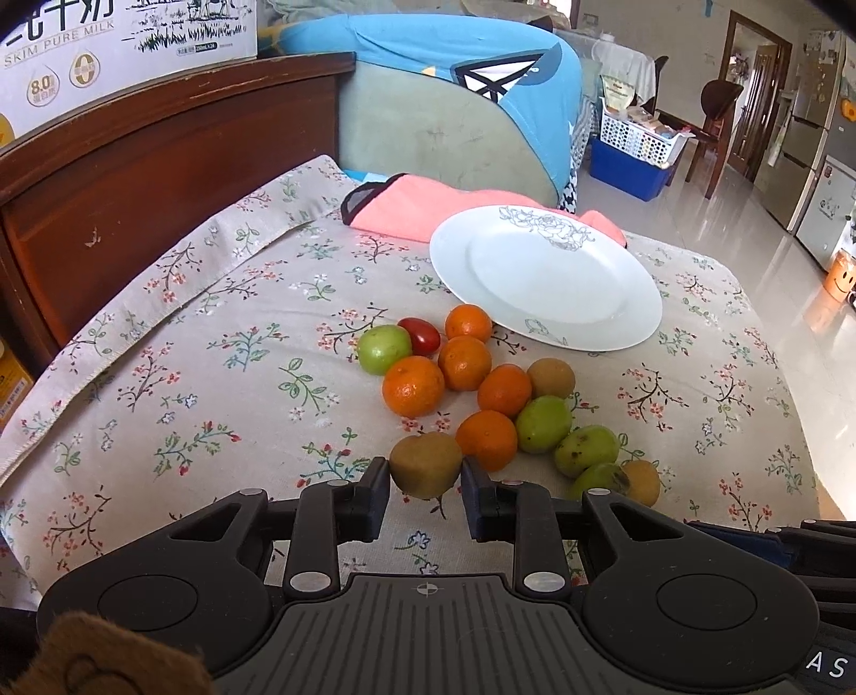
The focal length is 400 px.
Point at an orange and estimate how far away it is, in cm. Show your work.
Location: (414, 387)
Opposite edges: (382, 387), (444, 387)
Apparent span = 444 - 382 = 62 px
Physical span ~ 3.3 cm
Distance from the camera = focal length * physical span / apparent span = 400 * 3.3 / 62 = 21.3 cm
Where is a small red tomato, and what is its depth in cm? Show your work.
Location: (423, 334)
Opposite edges: (412, 317), (432, 354)
Apparent span = sqrt((432 - 412)**2 + (354 - 317)**2) = 42 px
Physical span ~ 2.7 cm
Distance from the camera = focal length * physical span / apparent span = 400 * 2.7 / 42 = 25.7 cm
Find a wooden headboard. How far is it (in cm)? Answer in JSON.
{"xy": [138, 153], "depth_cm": 21.5}
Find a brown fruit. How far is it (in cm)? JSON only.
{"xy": [551, 375], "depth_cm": 22.3}
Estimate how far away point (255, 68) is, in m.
0.27
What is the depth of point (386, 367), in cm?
22.6
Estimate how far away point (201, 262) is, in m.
0.29
